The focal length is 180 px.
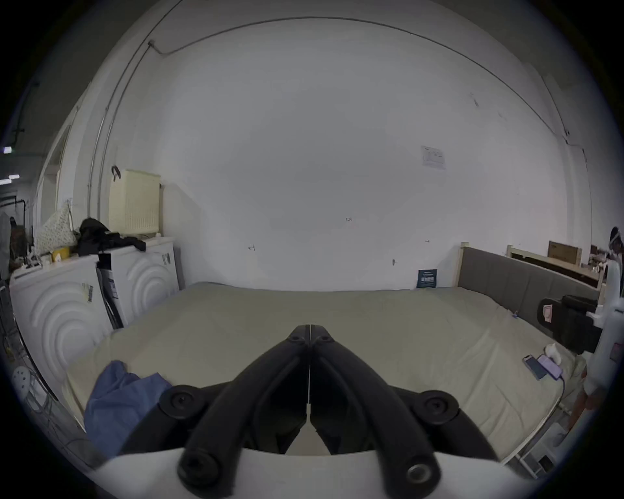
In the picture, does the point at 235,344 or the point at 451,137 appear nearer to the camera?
the point at 235,344

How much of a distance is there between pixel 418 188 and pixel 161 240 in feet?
5.902

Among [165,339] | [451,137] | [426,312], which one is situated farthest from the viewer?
[451,137]

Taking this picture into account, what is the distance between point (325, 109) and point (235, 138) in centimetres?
67.1

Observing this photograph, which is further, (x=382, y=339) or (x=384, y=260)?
(x=384, y=260)

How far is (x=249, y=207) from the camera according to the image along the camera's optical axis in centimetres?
116.8

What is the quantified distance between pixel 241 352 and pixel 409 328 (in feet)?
2.236

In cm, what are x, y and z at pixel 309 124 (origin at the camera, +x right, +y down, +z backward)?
(-2.1, -86.2, -107.1)

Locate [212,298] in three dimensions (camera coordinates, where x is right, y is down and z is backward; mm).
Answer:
(-582, 279, -955)

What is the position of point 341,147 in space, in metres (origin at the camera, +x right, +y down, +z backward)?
(0.193, -0.688, -1.094)

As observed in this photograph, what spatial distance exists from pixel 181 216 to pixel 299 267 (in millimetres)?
1007

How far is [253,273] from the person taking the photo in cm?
123.3

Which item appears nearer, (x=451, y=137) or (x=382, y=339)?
(x=382, y=339)

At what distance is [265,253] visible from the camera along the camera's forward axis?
1210mm

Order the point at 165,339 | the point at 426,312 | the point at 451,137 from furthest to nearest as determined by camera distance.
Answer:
the point at 451,137 > the point at 426,312 > the point at 165,339

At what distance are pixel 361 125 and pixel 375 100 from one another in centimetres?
28.1

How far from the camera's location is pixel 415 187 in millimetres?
1121

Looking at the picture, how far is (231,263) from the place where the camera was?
1.229 m

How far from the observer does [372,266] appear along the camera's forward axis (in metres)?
1.208

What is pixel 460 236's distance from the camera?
115.9cm

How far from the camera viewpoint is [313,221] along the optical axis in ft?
3.850

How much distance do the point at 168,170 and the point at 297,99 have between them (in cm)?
116.9

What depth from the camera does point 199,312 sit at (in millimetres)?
773
